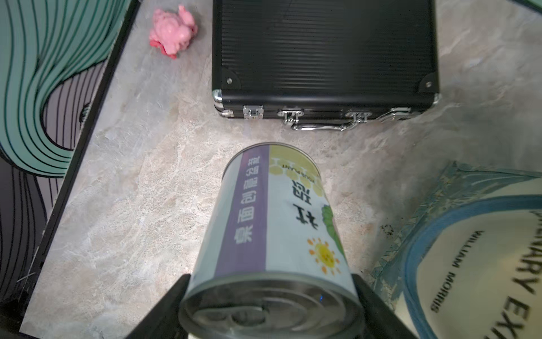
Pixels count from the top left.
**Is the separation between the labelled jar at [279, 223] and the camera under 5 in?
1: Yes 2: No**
1

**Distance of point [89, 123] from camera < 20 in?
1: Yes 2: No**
1

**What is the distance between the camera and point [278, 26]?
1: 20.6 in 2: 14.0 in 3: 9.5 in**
3

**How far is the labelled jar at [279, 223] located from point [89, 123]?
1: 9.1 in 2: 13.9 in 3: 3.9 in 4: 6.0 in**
2

